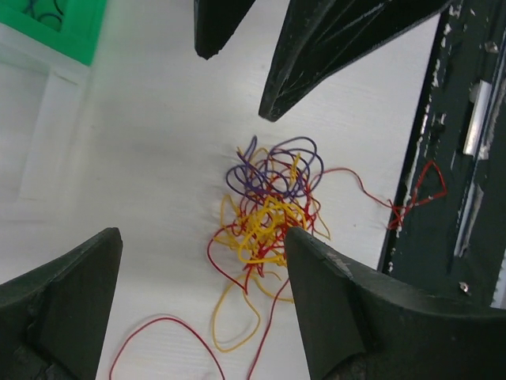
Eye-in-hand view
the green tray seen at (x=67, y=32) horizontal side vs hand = left
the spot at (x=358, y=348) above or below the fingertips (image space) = below
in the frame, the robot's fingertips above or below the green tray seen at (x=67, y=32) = below
